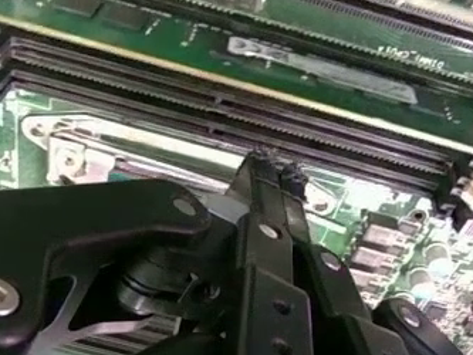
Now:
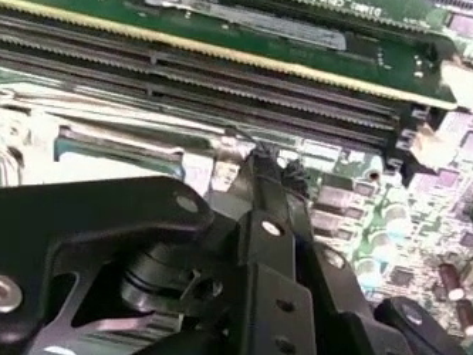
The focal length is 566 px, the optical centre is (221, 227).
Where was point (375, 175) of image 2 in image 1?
[419, 215]
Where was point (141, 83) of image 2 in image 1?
[203, 121]
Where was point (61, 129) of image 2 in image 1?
[117, 162]
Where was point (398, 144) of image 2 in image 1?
[453, 190]
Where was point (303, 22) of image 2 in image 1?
[372, 72]
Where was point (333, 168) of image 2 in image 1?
[379, 207]
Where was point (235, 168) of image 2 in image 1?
hidden
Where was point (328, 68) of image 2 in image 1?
[405, 123]
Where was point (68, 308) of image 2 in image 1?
on the gripper
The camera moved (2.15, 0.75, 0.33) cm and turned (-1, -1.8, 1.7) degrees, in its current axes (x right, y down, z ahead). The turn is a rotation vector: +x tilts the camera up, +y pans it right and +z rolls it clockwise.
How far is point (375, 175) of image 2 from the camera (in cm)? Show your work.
Same point in image 1: (419, 215)
Lens distortion: small
With the camera's turn undone = (419, 215) rotated by (1, 1.8, -1.7) degrees = (439, 199)
Disparity in x = 439 - 375 = 64 px
Pixels from centre = 439 - 221 = 218 px
Depth = (focal length * move right - pixels from centre * move ahead) / disparity = (566 * 2.15 - 218 * 0.33) / 64 = (1216.9 - 71.94) / 64 = 1144.96 / 64 = 17.9 cm
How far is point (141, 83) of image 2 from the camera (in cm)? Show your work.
Same point in image 1: (203, 121)
Lens distortion: small
With the camera's turn undone = (203, 121) rotated by (1, 1.8, -1.7) degrees = (217, 111)
Disparity in x = 217 - 141 = 76 px
Pixels from centre = 217 - 221 = -4 px
Depth = (focal length * move right - pixels from centre * move ahead) / disparity = (566 * 2.15 - (-4) * 0.33) / 76 = (1216.9 - (-1.32)) / 76 = 1218.22 / 76 = 16.0 cm
